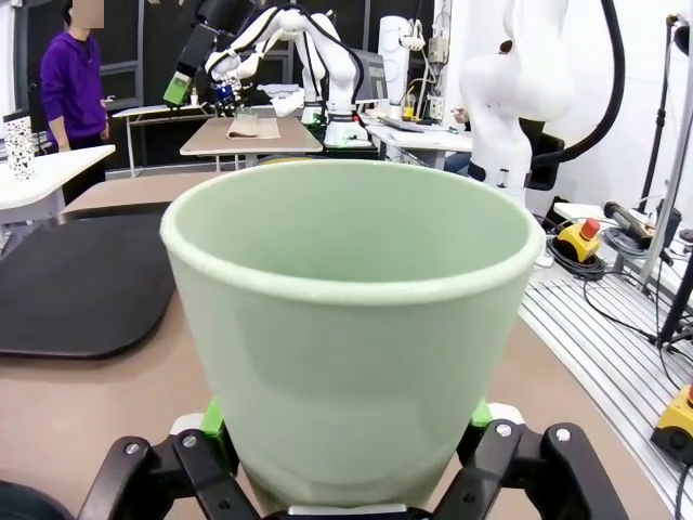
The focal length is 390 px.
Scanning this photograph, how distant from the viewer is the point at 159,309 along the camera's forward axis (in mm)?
309

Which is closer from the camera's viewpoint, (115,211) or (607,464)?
(607,464)

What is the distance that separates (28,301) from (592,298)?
0.876 metres

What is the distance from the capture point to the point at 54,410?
20.2 centimetres

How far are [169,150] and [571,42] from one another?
13.709 ft

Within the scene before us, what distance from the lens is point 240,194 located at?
11.1 centimetres

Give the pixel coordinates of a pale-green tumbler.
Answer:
[352,326]

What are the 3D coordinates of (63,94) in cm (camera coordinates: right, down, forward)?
(-149.1, -91.0, 154.6)

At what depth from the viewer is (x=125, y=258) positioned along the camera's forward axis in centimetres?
39.5

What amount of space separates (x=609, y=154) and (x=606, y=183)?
22.3 centimetres

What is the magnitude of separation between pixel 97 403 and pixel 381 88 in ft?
9.294

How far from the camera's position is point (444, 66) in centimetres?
415.3

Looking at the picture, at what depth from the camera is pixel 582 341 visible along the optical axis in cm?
53.5

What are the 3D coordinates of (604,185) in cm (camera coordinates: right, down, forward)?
(195.0, -61.1, 246.1)

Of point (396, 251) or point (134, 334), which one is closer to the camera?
point (396, 251)

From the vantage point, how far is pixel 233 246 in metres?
0.112

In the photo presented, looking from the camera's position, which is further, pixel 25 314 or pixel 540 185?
pixel 540 185

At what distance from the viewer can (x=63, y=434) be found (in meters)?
0.187
